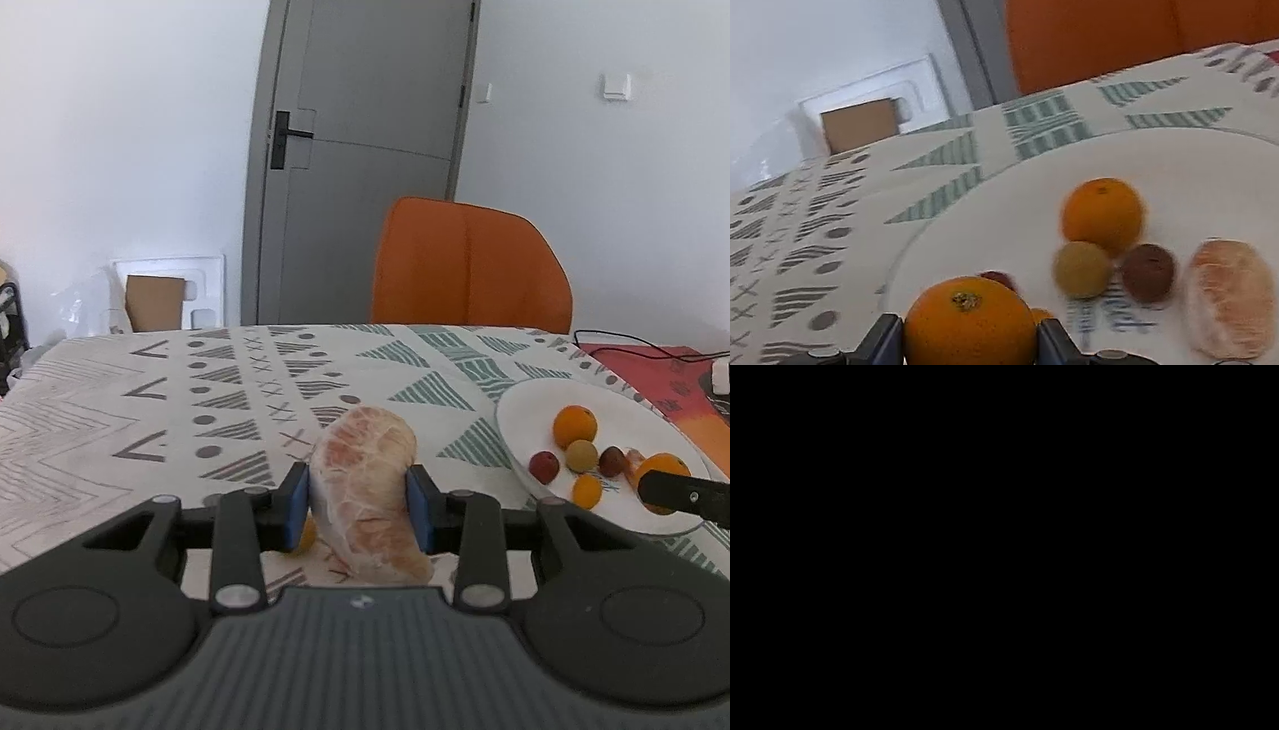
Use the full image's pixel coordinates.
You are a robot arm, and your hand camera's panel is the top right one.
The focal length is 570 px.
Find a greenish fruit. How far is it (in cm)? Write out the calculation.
Position in the image: (1082, 269)
Endpoints: (1052, 271), (1114, 271)
Apparent span = 1114 - 1052 = 62 px
True span ≈ 2.8 cm
Depth = focal length · true span / apparent span = 570 · 2.8 / 62 = 25.7 cm
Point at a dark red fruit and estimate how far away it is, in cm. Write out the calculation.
Position in the image: (1148, 274)
Endpoints: (1138, 302), (1155, 244)
Apparent span = √((1155 - 1138)² + (302 - 244)²) = 60 px
True span ≈ 2.6 cm
Depth = focal length · true span / apparent span = 570 · 2.6 / 60 = 24.7 cm
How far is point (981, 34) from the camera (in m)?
1.68
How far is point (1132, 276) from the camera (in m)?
0.24
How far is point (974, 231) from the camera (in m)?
0.30
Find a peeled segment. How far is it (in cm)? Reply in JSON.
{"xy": [1234, 300], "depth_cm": 20.1}
